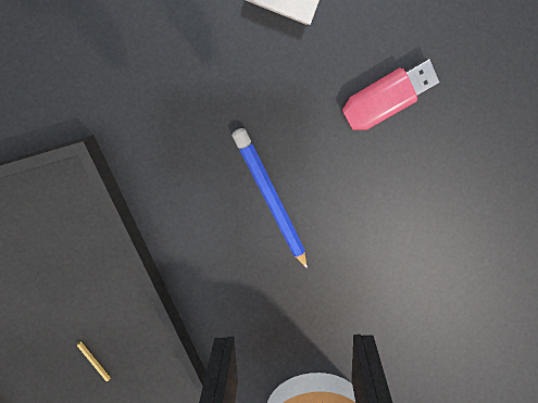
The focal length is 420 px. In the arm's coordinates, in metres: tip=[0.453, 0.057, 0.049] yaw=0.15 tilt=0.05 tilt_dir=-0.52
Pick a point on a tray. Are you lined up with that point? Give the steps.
Tray: at (49, 297)
Spot straight below the gripper: (283, 202)
Offset right in the image ≈ -0.133 m
Offset up in the image ≈ -0.053 m
Image right, in the arm's axes = (cos(yaw), sin(yaw)) = (cos(0.15), sin(0.15)) = (0.989, 0.149)
Image up, in the arm's axes = (-sin(yaw), cos(yaw)) = (-0.149, 0.989)
Move = offset right * image right + offset up * image up = -0.133 * (0.989, 0.149) + (-0.053) * (-0.149, 0.989) = (-0.124, -0.072) m
New position = tip + move = (0.453, 0.057) + (-0.124, -0.072) = (0.329, -0.015) m
Length of the move = sqrt((-0.124)^2 + (-0.072)^2) = 0.143 m
Lined up (within 0.02 m)? 0.143 >= 0.02, so no
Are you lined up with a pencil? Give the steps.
Pencil: at (269, 193)
Spot straight below the gripper: (283, 202)
Offset right in the image ≈ -0.007 m
Offset up in the image ≈ 0.008 m
Image right, in the arm's axes = (cos(yaw), sin(yaw)) = (cos(0.15), sin(0.15)) = (0.989, 0.149)
Image up, in the arm's axes = (-sin(yaw), cos(yaw)) = (-0.149, 0.989)
Move = offset right * image right + offset up * image up = -0.007 * (0.989, 0.149) + 0.008 * (-0.149, 0.989) = (-0.008, 0.007) m
New position = tip + move = (0.453, 0.057) + (-0.008, 0.007) = (0.445, 0.064) m
Length of the move = sqrt((-0.008)^2 + 0.007^2) = 0.011 m
Lined up (within 0.02 m)? 0.011 < 0.02, so yes
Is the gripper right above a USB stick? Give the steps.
USB stick: at (389, 95)
Spot straight below the gripper: (283, 202)
Offset right in the image ≈ 0.050 m
Offset up in the image ≈ 0.056 m
Image right, in the arm's axes = (cos(yaw), sin(yaw)) = (cos(0.15), sin(0.15)) = (0.989, 0.149)
Image up, in the arm's axes = (-sin(yaw), cos(yaw)) = (-0.149, 0.989)
Move = offset right * image right + offset up * image up = 0.050 * (0.989, 0.149) + 0.056 * (-0.149, 0.989) = (0.041, 0.063) m
New position = tip + move = (0.453, 0.057) + (0.041, 0.063) = (0.494, 0.120) m
Length of the move = sqrt(0.041^2 + 0.063^2) = 0.075 m
Lined up (within 0.02 m)? 0.075 >= 0.02, so no
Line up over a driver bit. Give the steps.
Driver bit: at (94, 361)
Spot straight below the gripper: (283, 202)
Offset right in the image ≈ -0.116 m
Offset up in the image ≈ -0.098 m
Image right, in the arm's axes = (cos(yaw), sin(yaw)) = (cos(0.15), sin(0.15)) = (0.989, 0.149)
Image up, in the arm's axes = (-sin(yaw), cos(yaw)) = (-0.149, 0.989)
Move = offset right * image right + offset up * image up = -0.116 * (0.989, 0.149) + (-0.098) * (-0.149, 0.989) = (-0.100, -0.114) m
New position = tip + move = (0.453, 0.057) + (-0.100, -0.114) = (0.353, -0.057) m
Length of the move = sqrt((-0.100)^2 + (-0.114)^2) = 0.152 m
Lined up already (within 0.02 m)? 0.152 >= 0.02, so no
